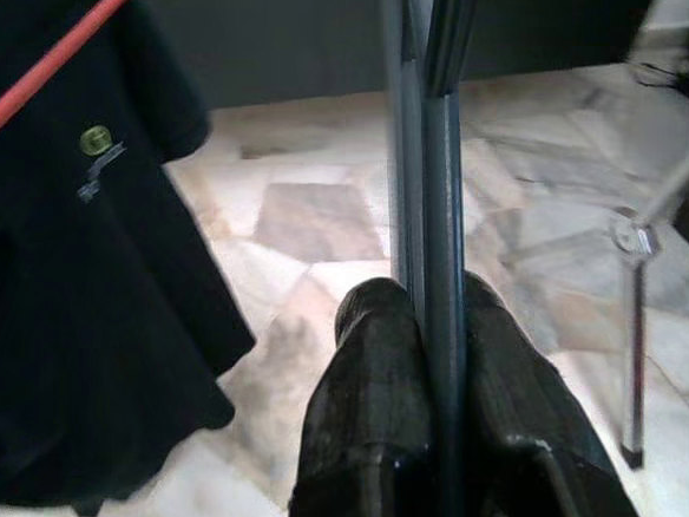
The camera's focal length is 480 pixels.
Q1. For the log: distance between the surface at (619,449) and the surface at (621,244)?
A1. Approximately 358 millimeters

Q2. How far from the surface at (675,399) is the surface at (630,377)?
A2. Approximately 200 millimeters

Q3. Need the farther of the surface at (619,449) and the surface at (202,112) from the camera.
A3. The surface at (619,449)

